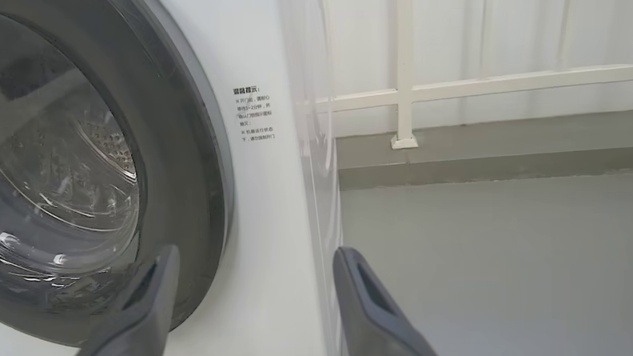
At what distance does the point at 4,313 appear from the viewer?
420 mm

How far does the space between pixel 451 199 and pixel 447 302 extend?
14.88 inches

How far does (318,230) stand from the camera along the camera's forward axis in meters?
0.397

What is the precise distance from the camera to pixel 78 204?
0.427m

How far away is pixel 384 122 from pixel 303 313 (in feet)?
2.909

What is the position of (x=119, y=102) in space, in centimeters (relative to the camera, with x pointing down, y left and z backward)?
(-6.0, 15.3, -28.9)

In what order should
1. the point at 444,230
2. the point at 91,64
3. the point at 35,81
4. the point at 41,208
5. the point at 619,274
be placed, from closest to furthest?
the point at 91,64 < the point at 35,81 < the point at 41,208 < the point at 619,274 < the point at 444,230

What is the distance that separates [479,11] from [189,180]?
98.0 cm

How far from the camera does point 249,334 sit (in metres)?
0.440

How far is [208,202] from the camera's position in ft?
1.010

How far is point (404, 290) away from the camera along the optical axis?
78.9cm

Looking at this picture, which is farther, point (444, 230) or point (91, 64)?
point (444, 230)

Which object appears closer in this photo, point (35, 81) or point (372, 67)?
point (35, 81)

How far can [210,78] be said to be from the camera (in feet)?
0.996

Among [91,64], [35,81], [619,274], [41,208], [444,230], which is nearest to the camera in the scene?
[91,64]

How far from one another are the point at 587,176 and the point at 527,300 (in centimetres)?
52.3

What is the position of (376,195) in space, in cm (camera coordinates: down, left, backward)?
(5.1, -15.8, -112.5)

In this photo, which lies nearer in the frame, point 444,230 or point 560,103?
point 444,230

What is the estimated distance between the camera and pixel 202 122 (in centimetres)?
28.1

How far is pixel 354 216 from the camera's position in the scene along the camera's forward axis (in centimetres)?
104.6

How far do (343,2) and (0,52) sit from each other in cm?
85.9

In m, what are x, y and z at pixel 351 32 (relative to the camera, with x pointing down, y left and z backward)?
(-0.379, -0.086, -1.080)

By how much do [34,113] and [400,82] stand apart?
2.957 ft
